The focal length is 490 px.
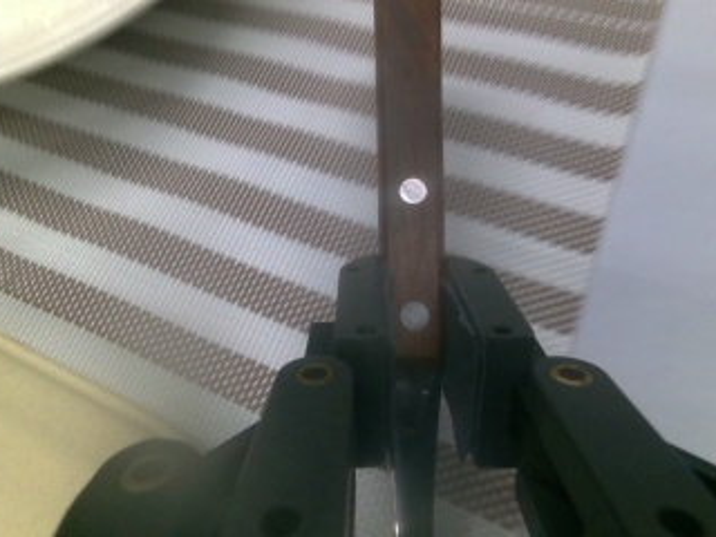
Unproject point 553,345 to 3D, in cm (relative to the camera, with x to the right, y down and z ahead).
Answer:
(4.7, 1.8, 11.5)

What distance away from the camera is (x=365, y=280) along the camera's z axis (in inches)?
3.44

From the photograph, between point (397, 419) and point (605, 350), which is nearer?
point (397, 419)

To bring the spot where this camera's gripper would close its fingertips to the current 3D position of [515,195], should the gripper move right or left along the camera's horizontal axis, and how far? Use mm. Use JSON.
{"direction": "right", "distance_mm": 31}

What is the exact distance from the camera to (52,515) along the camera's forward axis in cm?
11.6

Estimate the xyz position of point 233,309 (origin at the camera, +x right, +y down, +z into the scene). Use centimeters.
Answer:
(-3.3, 1.1, 13.1)

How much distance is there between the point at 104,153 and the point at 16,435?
0.086 m

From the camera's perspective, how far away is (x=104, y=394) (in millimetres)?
123

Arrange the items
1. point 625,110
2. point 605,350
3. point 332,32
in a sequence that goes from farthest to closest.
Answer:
point 332,32, point 625,110, point 605,350

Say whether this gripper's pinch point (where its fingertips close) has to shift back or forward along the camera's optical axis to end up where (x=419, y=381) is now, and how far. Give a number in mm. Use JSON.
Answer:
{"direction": "back", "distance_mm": 30}

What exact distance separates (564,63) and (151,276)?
0.447 feet

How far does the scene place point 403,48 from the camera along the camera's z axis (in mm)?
89

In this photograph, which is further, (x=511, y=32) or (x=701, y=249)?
(x=511, y=32)

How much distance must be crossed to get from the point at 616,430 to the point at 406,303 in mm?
38

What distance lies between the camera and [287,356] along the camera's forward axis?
0.124 m

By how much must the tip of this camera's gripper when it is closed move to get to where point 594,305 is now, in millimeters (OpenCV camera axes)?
(46, 3, 5)

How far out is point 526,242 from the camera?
0.411 ft

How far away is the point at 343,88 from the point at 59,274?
0.102 metres

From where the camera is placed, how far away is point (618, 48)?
0.143m

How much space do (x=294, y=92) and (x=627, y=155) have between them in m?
0.100

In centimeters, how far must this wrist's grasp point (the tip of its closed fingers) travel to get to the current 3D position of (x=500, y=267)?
2.9

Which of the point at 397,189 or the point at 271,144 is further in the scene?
the point at 271,144

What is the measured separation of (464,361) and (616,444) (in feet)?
0.085

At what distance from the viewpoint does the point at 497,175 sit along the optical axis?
134mm

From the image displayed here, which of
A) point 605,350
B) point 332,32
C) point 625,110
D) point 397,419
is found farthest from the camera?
point 332,32

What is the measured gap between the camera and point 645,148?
13.0 centimetres

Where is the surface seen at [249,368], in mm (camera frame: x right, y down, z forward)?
(-28, 25, 125)
